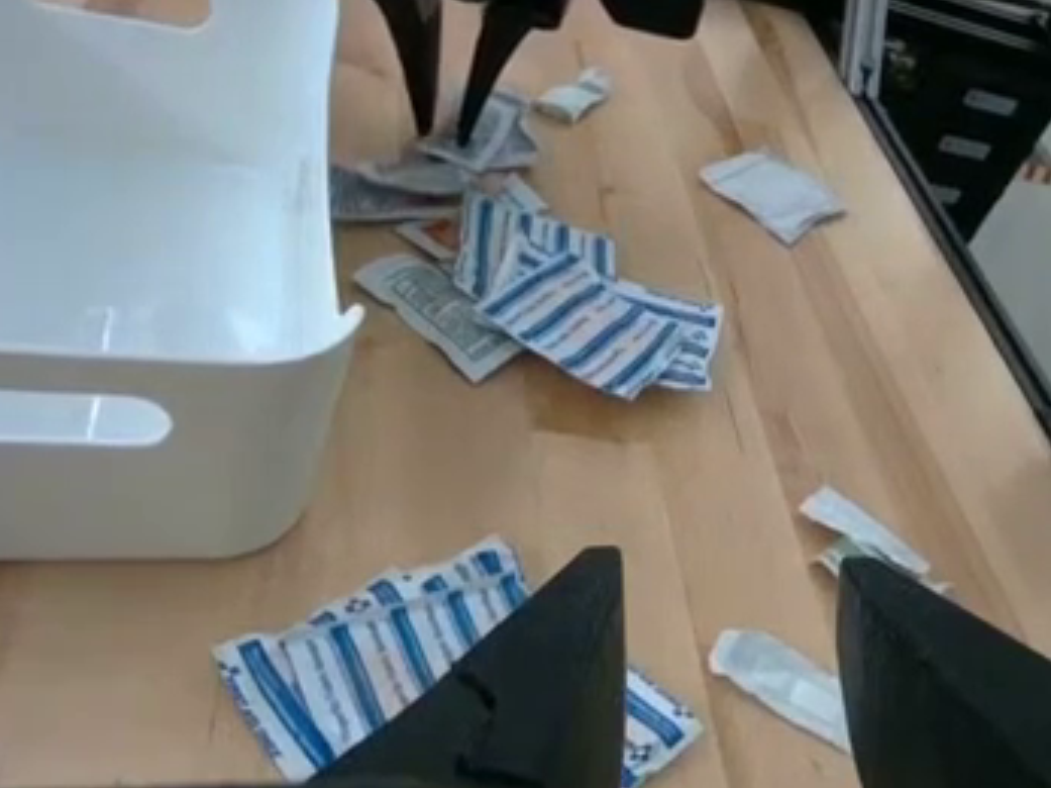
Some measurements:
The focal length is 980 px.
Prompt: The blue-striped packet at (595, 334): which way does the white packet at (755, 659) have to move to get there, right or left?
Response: left

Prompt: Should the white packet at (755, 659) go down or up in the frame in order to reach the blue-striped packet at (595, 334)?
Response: up

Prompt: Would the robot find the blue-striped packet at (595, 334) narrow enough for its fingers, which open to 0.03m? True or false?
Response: False

